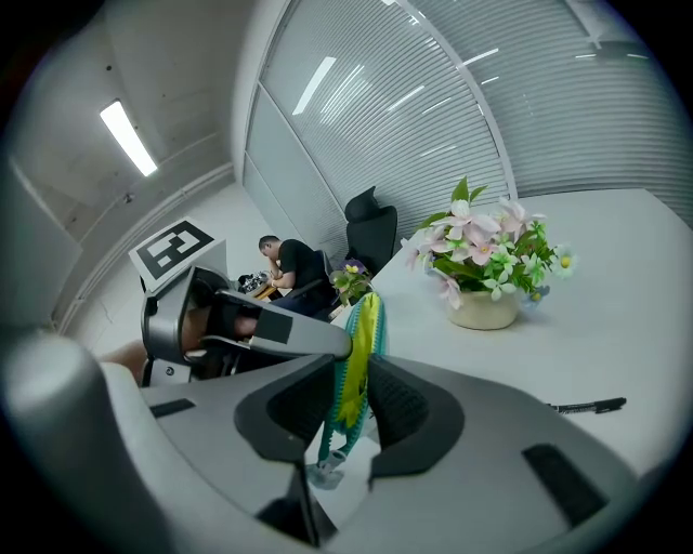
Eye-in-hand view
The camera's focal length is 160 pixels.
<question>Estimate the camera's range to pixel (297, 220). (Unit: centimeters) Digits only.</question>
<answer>193.5</answer>
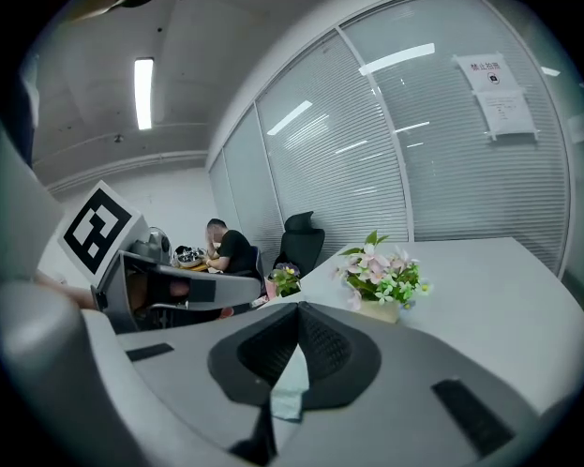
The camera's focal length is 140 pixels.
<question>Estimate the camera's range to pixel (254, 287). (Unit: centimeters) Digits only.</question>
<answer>13.7</answer>
